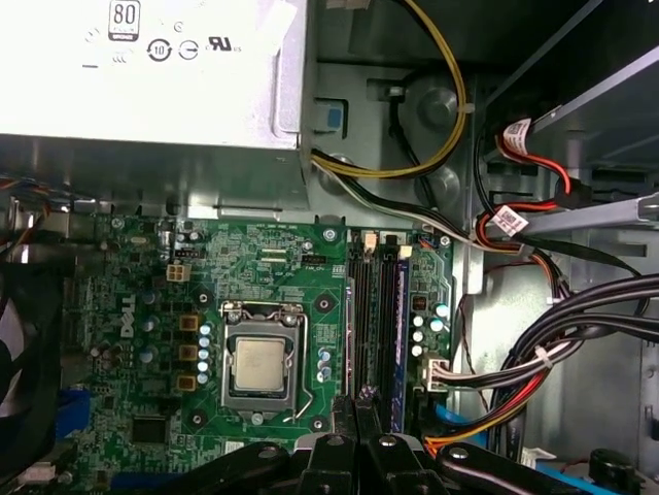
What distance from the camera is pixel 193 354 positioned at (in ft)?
0.805

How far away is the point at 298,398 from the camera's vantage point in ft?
0.832

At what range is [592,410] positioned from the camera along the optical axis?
0.277 m

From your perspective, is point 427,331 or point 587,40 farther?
point 427,331

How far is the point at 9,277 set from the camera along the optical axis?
0.564 feet

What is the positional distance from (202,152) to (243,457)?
0.086 metres

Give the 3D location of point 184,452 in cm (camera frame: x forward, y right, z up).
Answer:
(25.1, -9.0, -12.4)

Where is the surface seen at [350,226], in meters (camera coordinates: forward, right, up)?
(0.257, 0.013, 0.016)

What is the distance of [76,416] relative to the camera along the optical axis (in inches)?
9.41

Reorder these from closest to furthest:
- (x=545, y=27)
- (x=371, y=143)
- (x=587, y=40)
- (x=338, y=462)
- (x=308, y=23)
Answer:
(x=338, y=462) → (x=308, y=23) → (x=587, y=40) → (x=545, y=27) → (x=371, y=143)

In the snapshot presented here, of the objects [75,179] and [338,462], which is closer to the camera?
[338,462]

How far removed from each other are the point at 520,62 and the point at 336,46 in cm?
11.3

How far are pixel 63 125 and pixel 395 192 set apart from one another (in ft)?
0.633

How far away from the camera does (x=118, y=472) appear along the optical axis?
250 mm

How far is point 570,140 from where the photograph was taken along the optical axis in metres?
0.209

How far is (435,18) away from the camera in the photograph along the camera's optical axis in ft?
0.667

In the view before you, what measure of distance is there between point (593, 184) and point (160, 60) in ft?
0.890

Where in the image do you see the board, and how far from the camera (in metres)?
(257, 267), 0.255 metres
